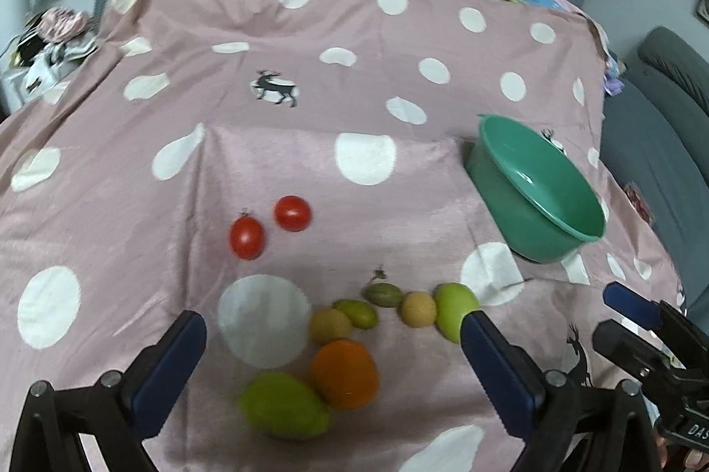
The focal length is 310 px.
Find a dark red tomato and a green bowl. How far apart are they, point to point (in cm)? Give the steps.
Dark red tomato: at (292, 212), depth ≈ 24.0 cm
Green bowl: at (563, 205), depth ≈ 35.3 cm
Offset in the image plane ≈ 36.6 cm
Depth offset = 35.3 - 24.0 = 11.3 cm
Straight-line distance = √(offset in the image plane² + depth offset²) = √(36.6² + 11.3²) = 38.3 cm
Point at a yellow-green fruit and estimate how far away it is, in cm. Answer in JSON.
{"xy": [276, 403], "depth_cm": 13.7}
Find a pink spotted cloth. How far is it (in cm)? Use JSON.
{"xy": [96, 210], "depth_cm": 20.9}
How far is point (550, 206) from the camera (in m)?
0.370
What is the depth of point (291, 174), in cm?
27.9
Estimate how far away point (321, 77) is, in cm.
44.1
